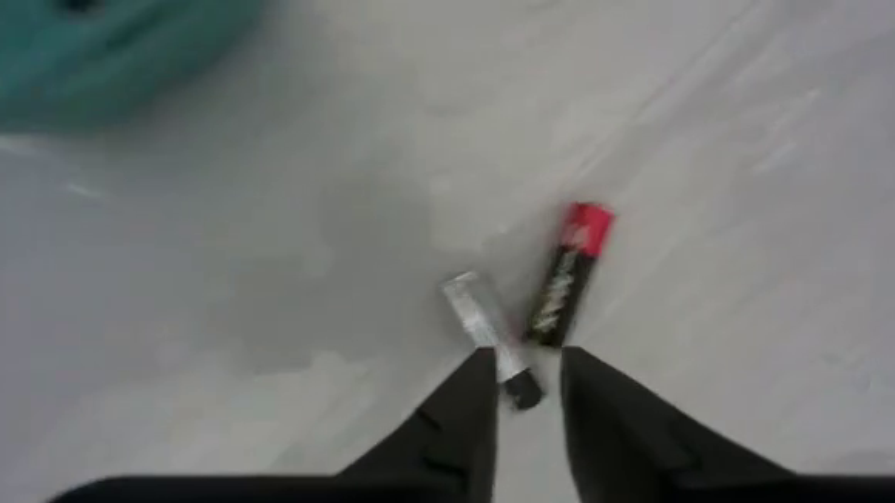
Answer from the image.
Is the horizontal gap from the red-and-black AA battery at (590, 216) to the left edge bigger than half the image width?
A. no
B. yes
B. yes

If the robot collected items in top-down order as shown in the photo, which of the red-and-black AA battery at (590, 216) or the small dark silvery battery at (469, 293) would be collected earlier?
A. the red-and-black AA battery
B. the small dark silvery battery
A. the red-and-black AA battery

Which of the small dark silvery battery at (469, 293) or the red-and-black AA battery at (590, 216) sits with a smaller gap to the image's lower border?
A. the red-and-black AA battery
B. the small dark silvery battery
B. the small dark silvery battery

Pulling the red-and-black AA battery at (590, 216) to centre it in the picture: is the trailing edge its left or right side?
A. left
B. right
B. right

